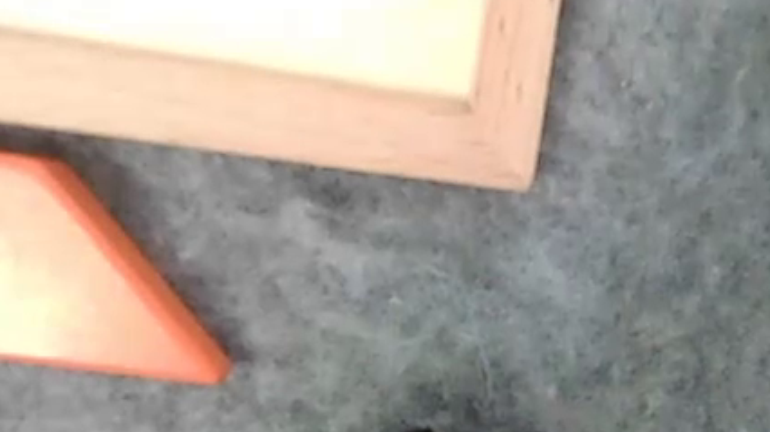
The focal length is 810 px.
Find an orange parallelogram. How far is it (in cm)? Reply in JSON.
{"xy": [26, 273], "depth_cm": 10.2}
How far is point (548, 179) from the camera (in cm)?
11.8
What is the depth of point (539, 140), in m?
0.115
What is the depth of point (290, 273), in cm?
11.4
